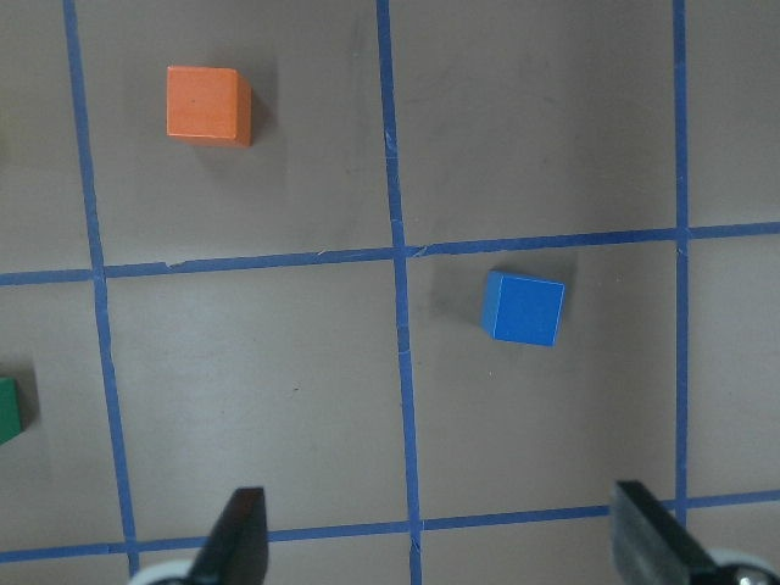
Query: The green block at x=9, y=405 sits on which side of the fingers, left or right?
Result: Left
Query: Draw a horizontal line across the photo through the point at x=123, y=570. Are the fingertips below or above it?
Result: Above
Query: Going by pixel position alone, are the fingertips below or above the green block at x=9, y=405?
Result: Below
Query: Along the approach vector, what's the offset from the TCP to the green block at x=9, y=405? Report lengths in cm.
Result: 28.7 cm
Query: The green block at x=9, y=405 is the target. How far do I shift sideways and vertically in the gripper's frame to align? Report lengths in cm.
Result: 32.2 cm left / 6.5 cm down
